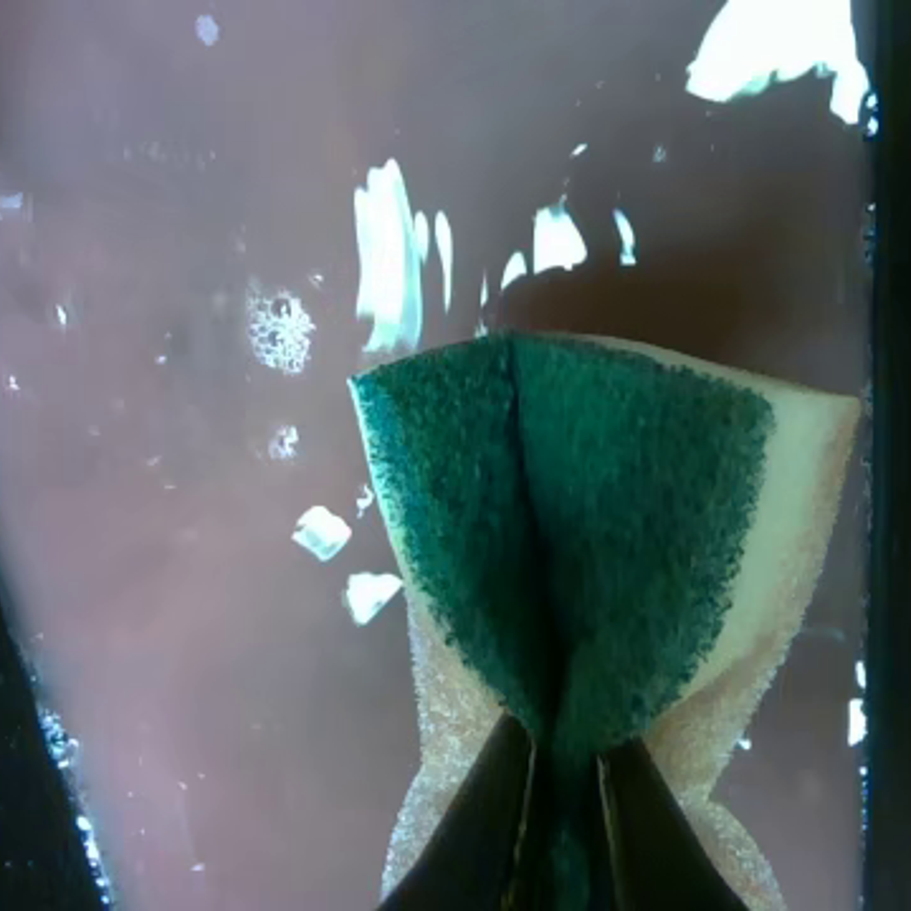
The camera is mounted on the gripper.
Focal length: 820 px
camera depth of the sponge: 9.0 centimeters
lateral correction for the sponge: Right by 0.5 centimeters
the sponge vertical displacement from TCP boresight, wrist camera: Up by 3.2 centimeters
